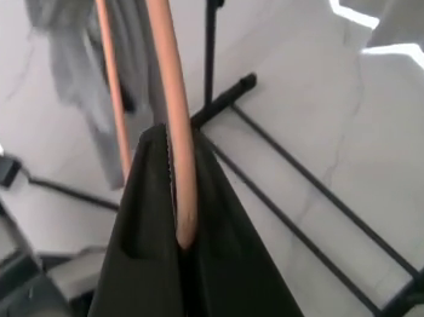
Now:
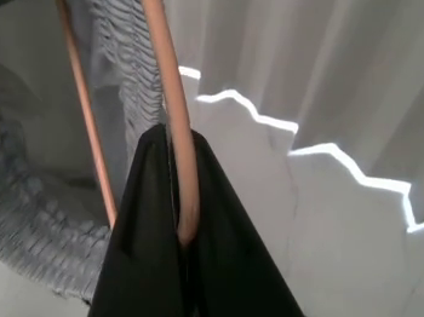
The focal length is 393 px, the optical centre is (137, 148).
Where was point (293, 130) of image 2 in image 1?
[372, 26]
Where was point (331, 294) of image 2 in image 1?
[378, 190]
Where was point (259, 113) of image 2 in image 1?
[340, 3]
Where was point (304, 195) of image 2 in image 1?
[371, 94]
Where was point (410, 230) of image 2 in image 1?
out of view
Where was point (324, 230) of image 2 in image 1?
[385, 130]
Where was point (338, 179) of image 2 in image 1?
[413, 81]
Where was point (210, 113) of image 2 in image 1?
[286, 2]
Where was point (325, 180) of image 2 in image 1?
[397, 81]
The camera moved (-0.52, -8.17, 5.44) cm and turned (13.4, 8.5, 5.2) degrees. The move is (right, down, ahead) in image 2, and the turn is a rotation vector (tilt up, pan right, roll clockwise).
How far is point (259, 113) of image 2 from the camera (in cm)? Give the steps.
Match in image 1: (340, 3)
Lens distortion: small
Corrected for the turn = (340, 3) rotated by (-13.4, -8.5, -5.2) degrees = (254, 93)
Disparity in y = 93 - 113 = -20 px
Pixels from centre = 93 - 148 = -55 px
Depth = (focal length · move down - pixels from centre · move ahead) / disparity = (393 · (-8.17) - (-55) · 5.44) / (-20) = (-3210.81 - (-299.2)) / (-20) = -2911.61 / (-20) = 145.6 cm
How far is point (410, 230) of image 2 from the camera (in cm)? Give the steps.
Match in image 1: out of view, so can't triangulate
Estimated depth ≈ 117.0 cm
